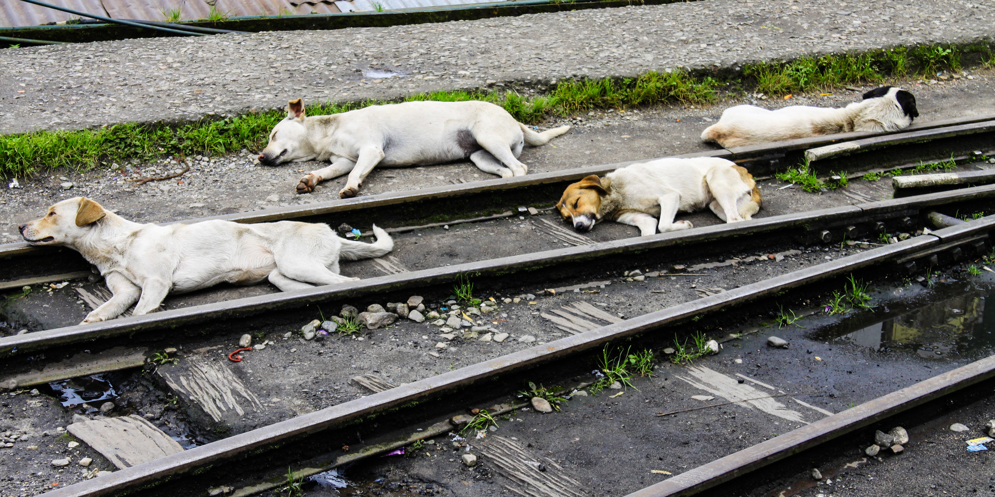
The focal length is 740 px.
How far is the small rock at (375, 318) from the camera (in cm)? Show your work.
Endpoints: (368, 306), (391, 324)
True span ≈ 17.9 cm
Apparent span = √((391 − 368)² + (324 − 306)²) = 29 px
Distance = focal length × true span ÷ apparent span = 740 × 17.9 ÷ 29 = 456.8 cm
